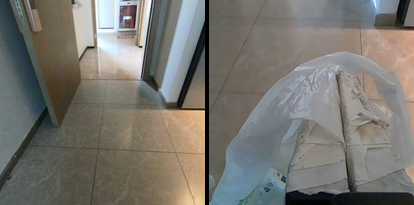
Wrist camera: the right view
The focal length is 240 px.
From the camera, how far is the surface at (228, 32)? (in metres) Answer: 1.3m
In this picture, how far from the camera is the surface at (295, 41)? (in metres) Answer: 1.3m
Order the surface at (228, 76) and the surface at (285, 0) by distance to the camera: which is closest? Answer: the surface at (228, 76)
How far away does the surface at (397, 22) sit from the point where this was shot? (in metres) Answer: 1.3m
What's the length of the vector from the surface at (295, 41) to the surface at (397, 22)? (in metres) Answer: 0.6m
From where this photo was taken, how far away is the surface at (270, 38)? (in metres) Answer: 1.3m
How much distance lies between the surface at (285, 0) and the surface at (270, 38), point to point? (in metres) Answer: 0.4m
